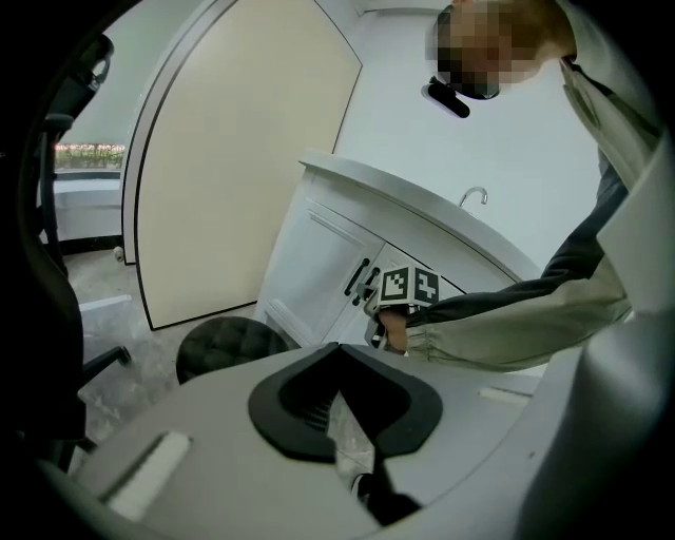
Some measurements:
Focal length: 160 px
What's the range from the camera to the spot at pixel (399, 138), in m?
0.690 meters
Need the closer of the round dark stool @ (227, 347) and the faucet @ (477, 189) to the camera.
the round dark stool
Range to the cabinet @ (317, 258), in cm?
48.0 centimeters
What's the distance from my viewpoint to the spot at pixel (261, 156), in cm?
55.2 centimeters
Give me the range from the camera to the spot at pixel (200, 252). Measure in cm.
51.1 centimeters
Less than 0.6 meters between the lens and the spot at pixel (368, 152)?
no
